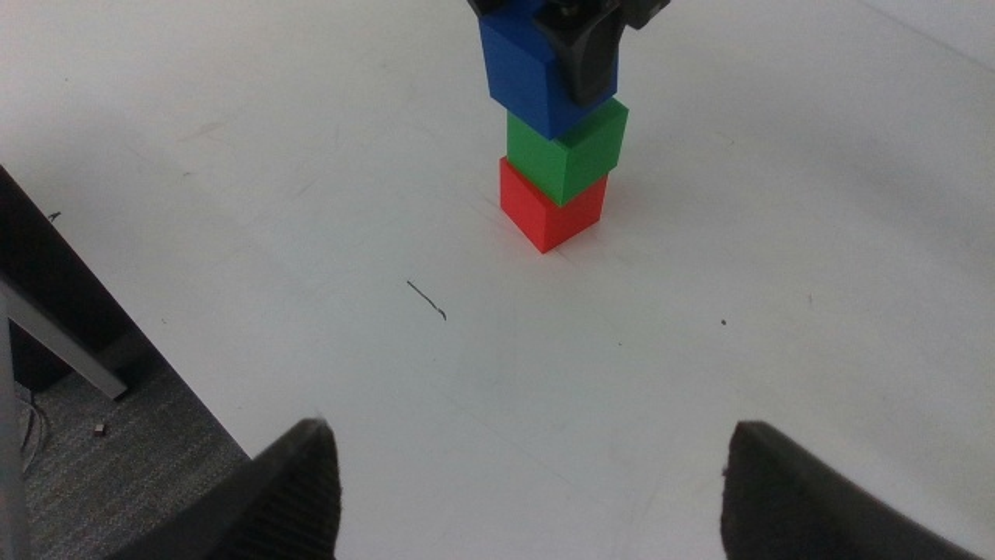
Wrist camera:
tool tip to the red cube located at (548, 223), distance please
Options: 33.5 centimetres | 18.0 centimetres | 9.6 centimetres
33.5 centimetres

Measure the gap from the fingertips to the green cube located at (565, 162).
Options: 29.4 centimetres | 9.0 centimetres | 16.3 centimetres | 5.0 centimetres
29.4 centimetres

